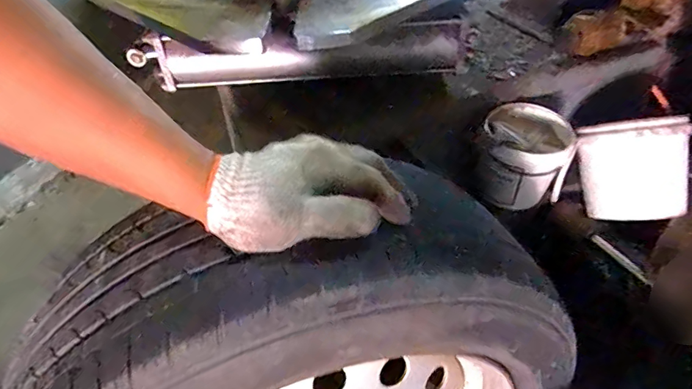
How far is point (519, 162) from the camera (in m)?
0.630
